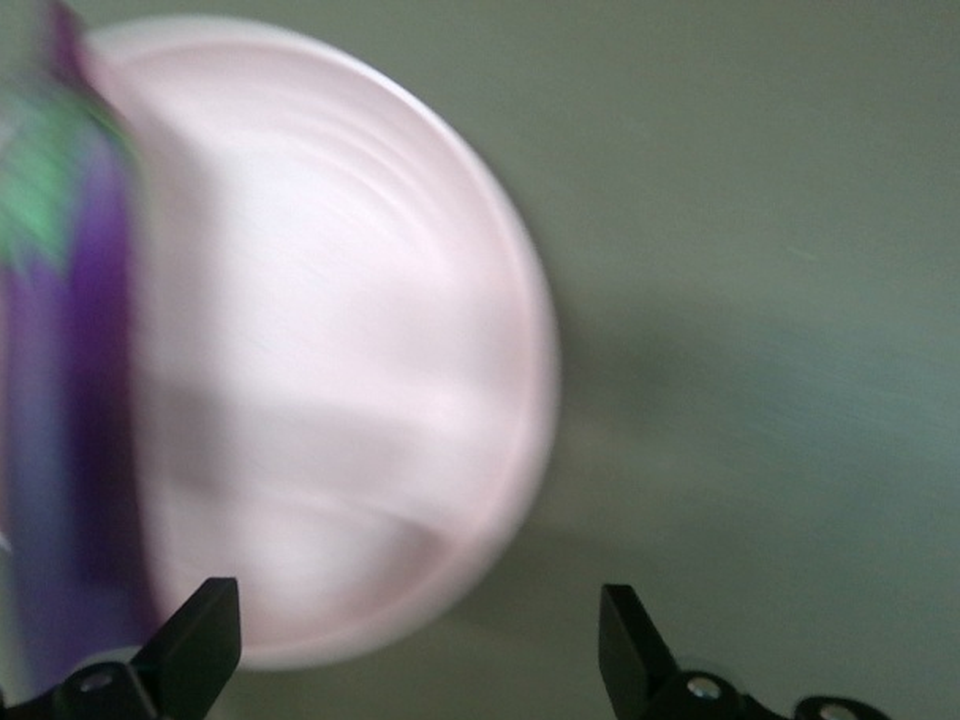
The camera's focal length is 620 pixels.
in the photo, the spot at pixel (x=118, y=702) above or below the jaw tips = below
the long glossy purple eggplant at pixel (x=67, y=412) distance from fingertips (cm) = 10.7
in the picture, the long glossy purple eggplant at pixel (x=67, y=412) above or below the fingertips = above
